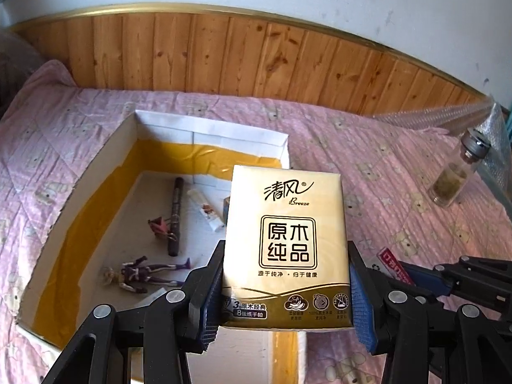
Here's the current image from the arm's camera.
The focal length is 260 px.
(1) need width of the golden tissue pack near (286, 252)
Give it in inches.
Solution: 2.0
(2) Calculate the distance from the purple figurine near (133, 273) to the golden tissue pack near (286, 252). Give it in inches.
Solution: 9.7
(3) Tell me which of the purple figurine near (133, 273) and the golden tissue pack near (286, 252) is more distant from the lens.
Solution: purple figurine
